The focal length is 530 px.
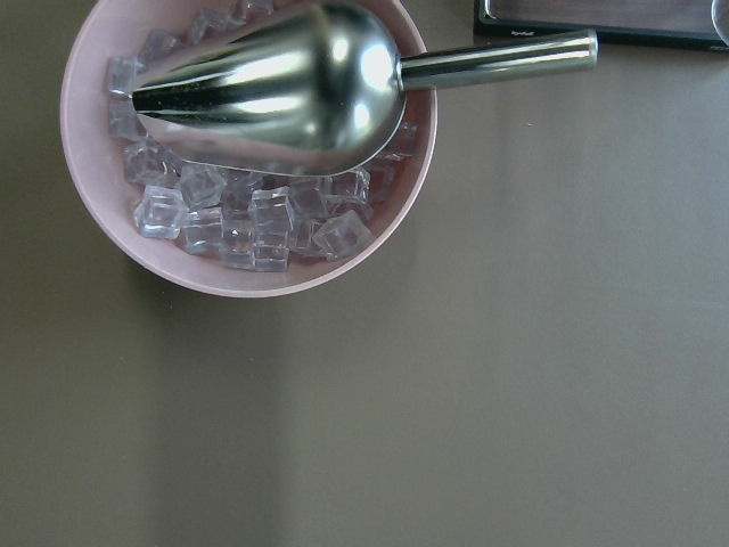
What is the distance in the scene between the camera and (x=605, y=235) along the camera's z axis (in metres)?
0.377

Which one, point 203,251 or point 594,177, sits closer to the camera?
point 203,251

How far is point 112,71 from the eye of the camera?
11.67 inches

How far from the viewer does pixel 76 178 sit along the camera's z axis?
0.896 feet

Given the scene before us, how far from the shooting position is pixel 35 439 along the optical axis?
36.2cm

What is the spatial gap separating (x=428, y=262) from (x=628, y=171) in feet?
0.522

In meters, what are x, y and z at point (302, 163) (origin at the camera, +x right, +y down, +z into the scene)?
(-0.034, -0.059, 0.285)

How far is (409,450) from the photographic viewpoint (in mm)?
368

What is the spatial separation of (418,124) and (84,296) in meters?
0.256

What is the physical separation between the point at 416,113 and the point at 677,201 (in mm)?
217

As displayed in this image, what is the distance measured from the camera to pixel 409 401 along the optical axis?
1.212ft

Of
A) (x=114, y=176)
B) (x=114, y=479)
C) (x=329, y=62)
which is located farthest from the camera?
(x=114, y=479)

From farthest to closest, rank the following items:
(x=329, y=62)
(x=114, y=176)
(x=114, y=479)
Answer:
(x=114, y=479) > (x=114, y=176) > (x=329, y=62)

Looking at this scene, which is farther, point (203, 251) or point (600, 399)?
point (600, 399)

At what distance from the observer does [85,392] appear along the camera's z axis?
14.33 inches

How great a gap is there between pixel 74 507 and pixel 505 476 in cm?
29.8

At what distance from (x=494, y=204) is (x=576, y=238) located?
0.064m

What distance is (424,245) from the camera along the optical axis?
14.73 inches

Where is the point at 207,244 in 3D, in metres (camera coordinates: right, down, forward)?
(-0.097, -0.017, 0.322)

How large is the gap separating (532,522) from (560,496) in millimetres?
27

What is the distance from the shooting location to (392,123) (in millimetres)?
278

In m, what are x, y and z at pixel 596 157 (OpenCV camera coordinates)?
(0.166, -0.082, 0.380)

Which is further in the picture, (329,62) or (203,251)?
(203,251)
